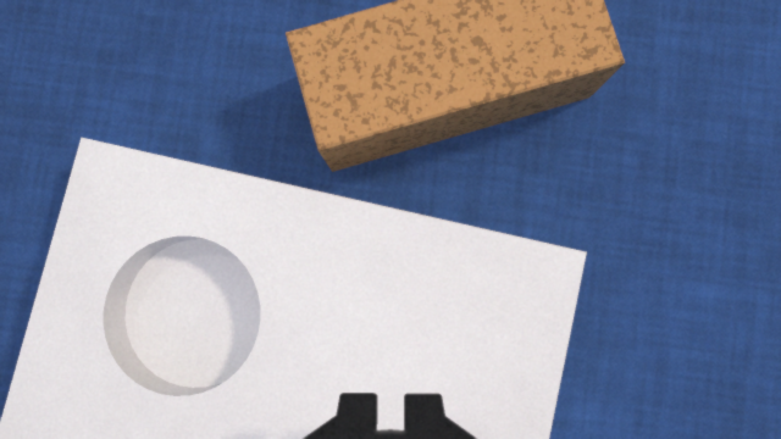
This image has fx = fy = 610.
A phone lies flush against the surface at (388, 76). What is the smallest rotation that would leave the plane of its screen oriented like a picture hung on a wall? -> 90 deg
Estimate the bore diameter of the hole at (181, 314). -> 5.3 cm
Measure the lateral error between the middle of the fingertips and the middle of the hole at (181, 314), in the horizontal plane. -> 7.4 cm
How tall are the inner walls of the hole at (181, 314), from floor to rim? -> 1.6 cm
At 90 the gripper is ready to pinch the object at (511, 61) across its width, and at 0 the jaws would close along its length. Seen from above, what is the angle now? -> 16 deg
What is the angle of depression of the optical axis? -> 84 deg
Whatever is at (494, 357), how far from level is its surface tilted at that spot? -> 0 deg
